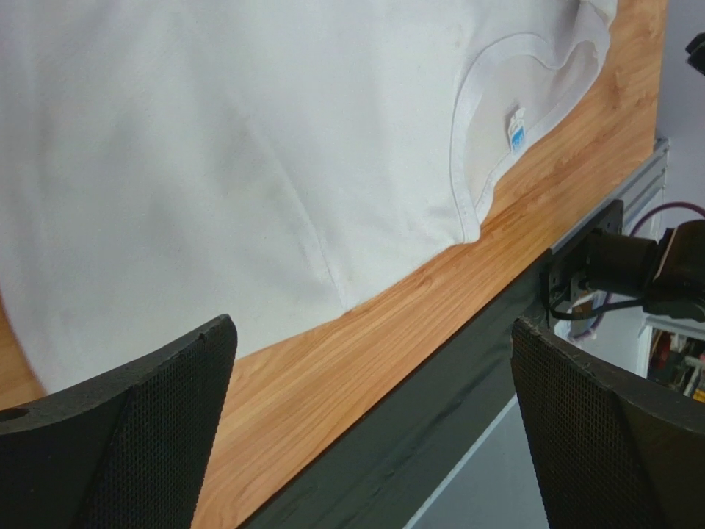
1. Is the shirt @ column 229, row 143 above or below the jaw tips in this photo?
above
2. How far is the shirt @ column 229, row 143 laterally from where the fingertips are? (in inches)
left: 2.4 inches
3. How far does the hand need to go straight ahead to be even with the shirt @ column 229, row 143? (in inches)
3.4 inches
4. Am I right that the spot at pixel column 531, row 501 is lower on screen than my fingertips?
yes
